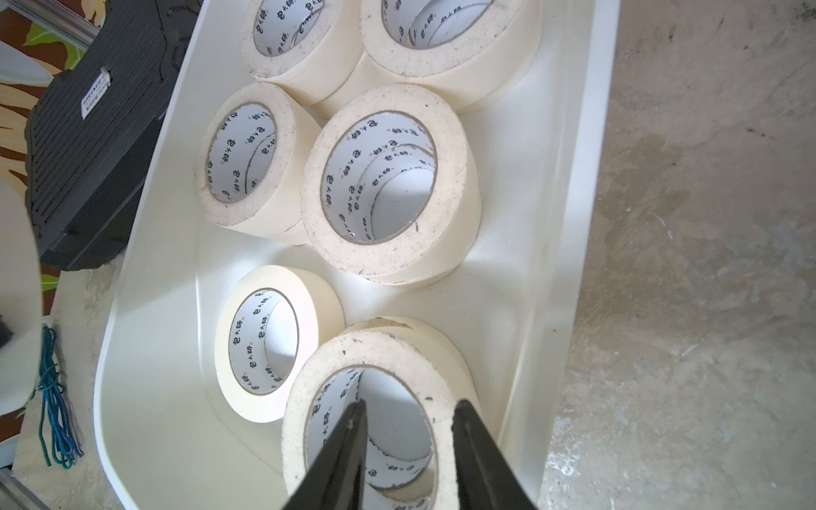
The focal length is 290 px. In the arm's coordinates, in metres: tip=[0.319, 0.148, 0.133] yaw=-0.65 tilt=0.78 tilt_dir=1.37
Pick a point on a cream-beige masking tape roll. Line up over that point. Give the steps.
Cream-beige masking tape roll: pixel (262, 131)
Spot straight below the gripper: (446, 389)
Offset right in the picture ≈ -0.181 m
Offset up in the picture ≈ 0.192 m
Picture right, in the arm's axes = (cos(yaw), sin(yaw)) = (cos(-0.65), sin(-0.65)) = (0.796, -0.605)
Picture up, in the arm's axes = (-sin(yaw), cos(yaw)) = (0.605, 0.796)
Move = offset right · picture right + offset up · picture up = -0.181 · (0.796, -0.605) + 0.192 · (0.605, 0.796) = (-0.028, 0.262) m
Target = tip + move = (0.319, 0.148) + (-0.028, 0.262) = (0.291, 0.410) m
Distance to move = √((-0.028)² + 0.262²) = 0.263 m
Lined up before moving (within 0.02 m)? 0.263 ≥ 0.02, so no
